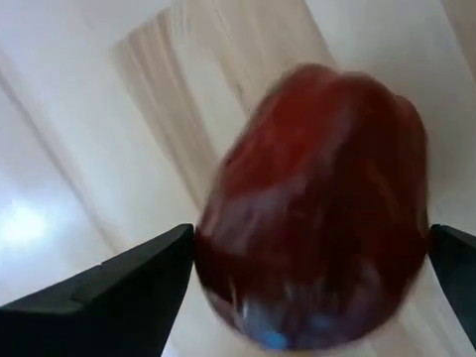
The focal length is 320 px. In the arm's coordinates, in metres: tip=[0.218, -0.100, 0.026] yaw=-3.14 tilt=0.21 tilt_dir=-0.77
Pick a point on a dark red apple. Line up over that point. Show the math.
Dark red apple: pixel (310, 198)
Going straight down, the gripper lands at: (314, 237)
Gap right in the picture ~ 0.000 m
Gap up in the picture ~ 0.020 m
Picture right, in the arm's axes = (cos(yaw), sin(yaw)) = (cos(-3.14), sin(-3.14)) = (-1.000, -0.002)
Picture up, in the arm's axes = (-sin(yaw), cos(yaw)) = (0.002, -1.000)
Move = gap right * picture right + gap up * picture up = 0.000 * (-1.000, -0.002) + 0.020 * (0.002, -1.000) = (0.000, -0.020) m
Target = tip + move = (0.218, -0.100) + (0.000, -0.020) = (0.218, -0.120) m
Length of the move = sqrt(0.000**2 + (-0.020)**2) = 0.02000 m
Lined up already (within 0.02 m)? 0.02000 >= 0.02, so no
